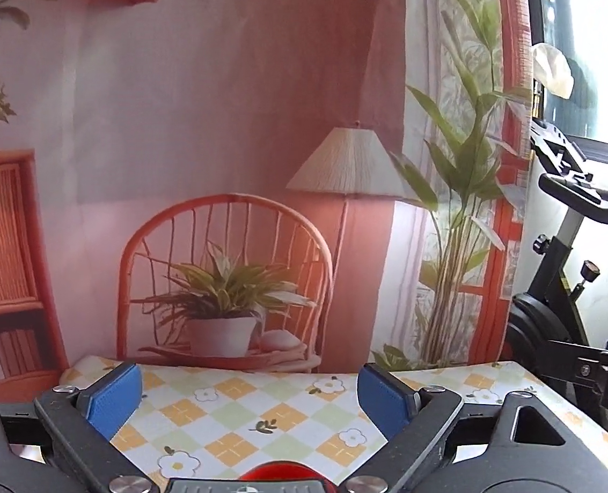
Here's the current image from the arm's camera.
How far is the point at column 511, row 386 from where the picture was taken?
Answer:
I'd estimate 70.0 cm.
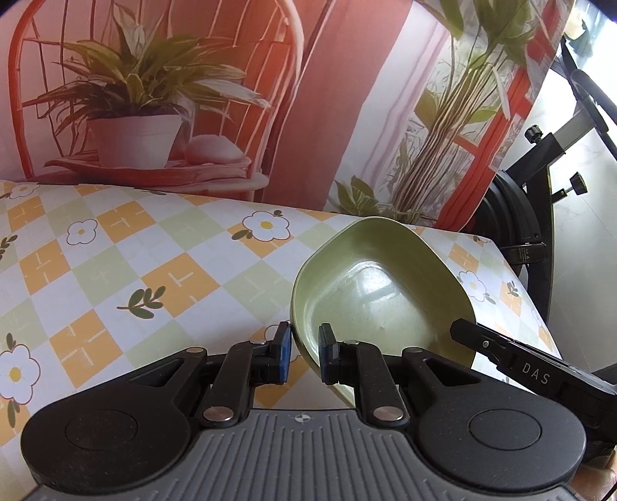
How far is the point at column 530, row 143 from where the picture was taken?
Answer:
I'd estimate 53.0 cm.
